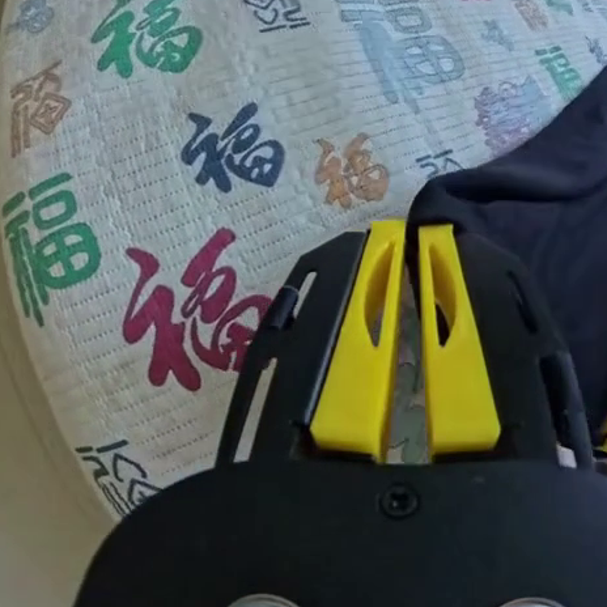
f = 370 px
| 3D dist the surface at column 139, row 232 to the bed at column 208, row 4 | 196 mm |
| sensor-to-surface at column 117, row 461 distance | 230 mm |
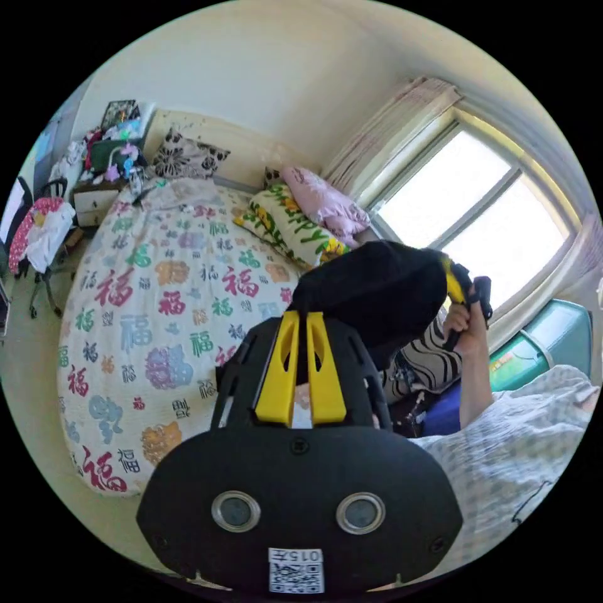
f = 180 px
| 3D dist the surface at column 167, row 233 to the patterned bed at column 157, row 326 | 505 mm |
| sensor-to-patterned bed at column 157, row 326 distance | 484 mm |
